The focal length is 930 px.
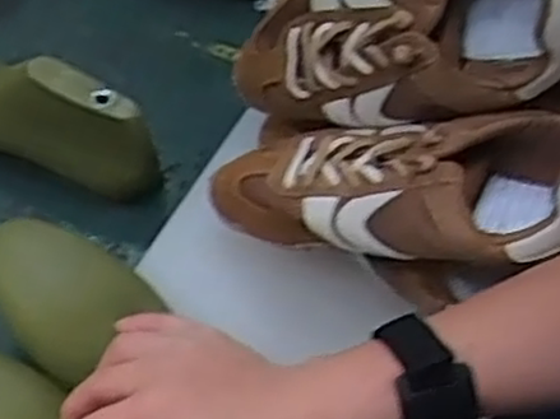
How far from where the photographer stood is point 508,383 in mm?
436

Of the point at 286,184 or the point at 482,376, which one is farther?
the point at 286,184

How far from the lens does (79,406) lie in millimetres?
451

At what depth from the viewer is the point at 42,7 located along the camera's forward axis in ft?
2.781

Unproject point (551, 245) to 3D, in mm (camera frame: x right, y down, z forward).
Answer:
(138, 19, 482)

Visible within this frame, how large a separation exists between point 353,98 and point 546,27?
12.8 cm

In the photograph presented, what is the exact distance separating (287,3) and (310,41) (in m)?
0.042

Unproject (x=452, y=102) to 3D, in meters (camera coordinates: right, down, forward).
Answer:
(0.096, -0.060, 0.533)

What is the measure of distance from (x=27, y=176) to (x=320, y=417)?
1.234 feet

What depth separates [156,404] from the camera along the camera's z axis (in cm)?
41.9

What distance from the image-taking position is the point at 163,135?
77.7 cm

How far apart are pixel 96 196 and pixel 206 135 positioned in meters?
0.119

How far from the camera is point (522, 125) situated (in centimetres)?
53.4

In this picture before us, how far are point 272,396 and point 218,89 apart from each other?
0.421 m

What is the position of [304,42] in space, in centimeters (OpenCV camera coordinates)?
(1.5, -10.4, 58.8)

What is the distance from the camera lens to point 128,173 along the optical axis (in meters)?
0.696

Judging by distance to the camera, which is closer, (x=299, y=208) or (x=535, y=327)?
(x=535, y=327)

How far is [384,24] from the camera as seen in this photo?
0.540m

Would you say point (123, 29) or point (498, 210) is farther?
point (123, 29)

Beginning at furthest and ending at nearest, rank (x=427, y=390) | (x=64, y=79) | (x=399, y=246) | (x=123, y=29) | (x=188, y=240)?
(x=123, y=29), (x=64, y=79), (x=188, y=240), (x=399, y=246), (x=427, y=390)

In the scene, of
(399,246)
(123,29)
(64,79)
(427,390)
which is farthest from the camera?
(123,29)

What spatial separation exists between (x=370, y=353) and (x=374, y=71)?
18.3cm

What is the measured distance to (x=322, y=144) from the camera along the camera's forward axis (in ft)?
1.860
